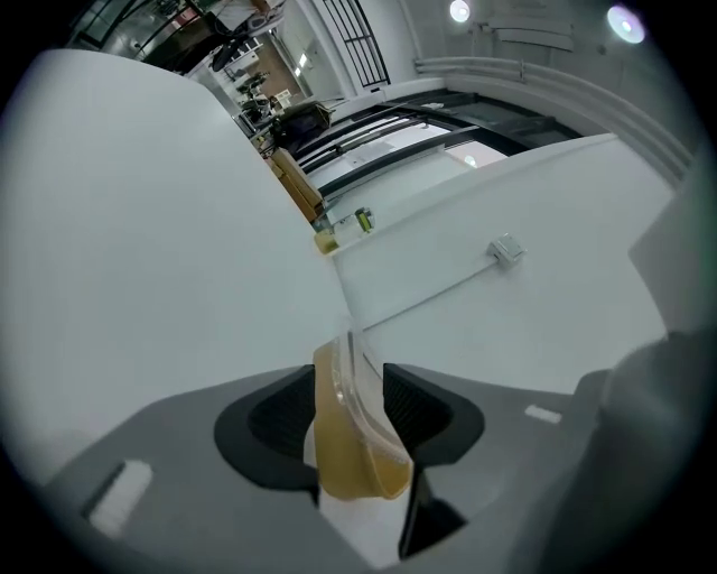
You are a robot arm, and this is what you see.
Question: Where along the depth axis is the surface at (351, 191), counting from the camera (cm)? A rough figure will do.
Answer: 125 cm or so.

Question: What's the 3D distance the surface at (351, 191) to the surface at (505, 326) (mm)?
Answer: I get 1325 mm.

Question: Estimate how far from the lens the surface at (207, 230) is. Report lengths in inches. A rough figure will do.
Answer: Its depth is about 6 in.

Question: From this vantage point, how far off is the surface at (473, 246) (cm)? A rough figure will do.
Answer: 45 cm from the camera.

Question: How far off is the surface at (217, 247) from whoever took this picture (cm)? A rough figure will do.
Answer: Its depth is about 15 cm.

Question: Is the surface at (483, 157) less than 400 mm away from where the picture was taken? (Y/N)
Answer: N.

